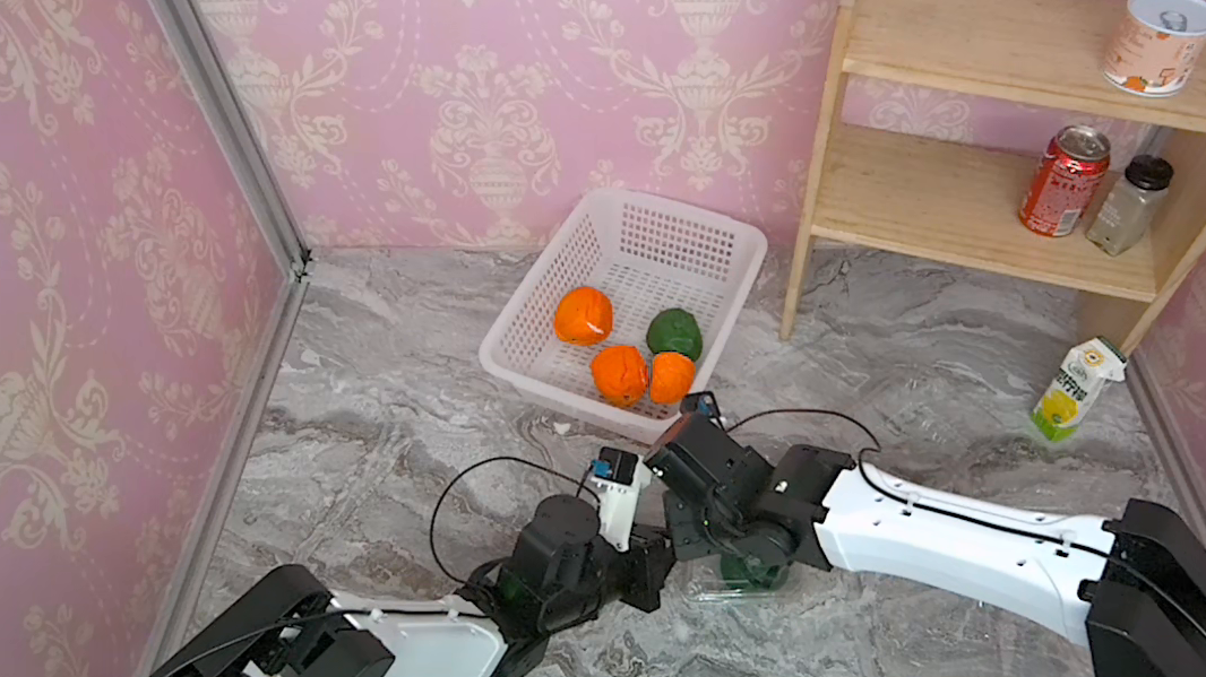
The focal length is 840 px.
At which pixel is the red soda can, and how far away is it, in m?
(1057, 196), 0.898 m
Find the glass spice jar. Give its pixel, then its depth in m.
(1120, 224), 0.898 m
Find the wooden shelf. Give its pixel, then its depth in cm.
(1066, 208), 90.4 cm
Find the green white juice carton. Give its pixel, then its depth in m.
(1087, 370), 0.935 m
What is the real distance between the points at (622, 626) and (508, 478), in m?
0.22
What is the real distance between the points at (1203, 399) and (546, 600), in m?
0.86
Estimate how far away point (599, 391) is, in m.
1.03
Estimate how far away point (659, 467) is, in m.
0.67
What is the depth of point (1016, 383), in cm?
108.6
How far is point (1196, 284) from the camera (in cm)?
106.4
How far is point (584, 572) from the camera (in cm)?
71.7
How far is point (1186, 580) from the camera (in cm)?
47.1
